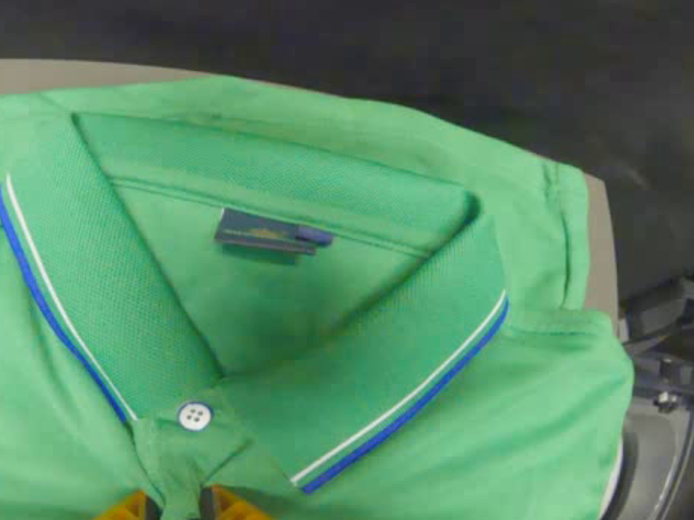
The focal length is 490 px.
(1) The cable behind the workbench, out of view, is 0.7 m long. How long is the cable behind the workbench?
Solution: 0.7 m
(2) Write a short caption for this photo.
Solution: A buttoned polo shirt lies flat on a board in front of a gripper.
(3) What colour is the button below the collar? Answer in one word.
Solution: White
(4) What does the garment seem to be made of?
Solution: It seems to be made of a soft knitted fabric.
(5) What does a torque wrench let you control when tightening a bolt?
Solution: How much torque is applied
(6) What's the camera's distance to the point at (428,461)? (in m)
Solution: 0.138 m.
